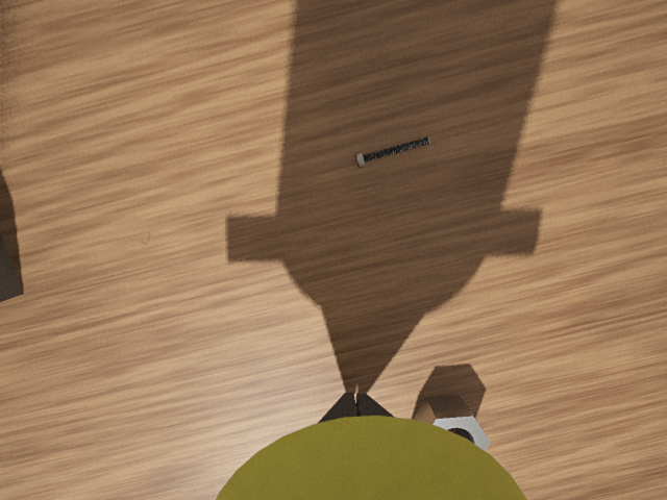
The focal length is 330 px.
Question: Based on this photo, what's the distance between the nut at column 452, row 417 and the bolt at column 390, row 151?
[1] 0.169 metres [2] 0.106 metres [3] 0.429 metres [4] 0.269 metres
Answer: [2]

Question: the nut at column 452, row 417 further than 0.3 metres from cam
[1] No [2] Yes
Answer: [1]

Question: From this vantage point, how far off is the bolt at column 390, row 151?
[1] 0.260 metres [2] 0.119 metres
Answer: [2]

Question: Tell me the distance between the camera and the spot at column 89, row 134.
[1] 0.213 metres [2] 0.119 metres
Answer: [2]

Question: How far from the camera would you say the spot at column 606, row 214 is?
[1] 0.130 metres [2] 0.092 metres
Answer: [1]

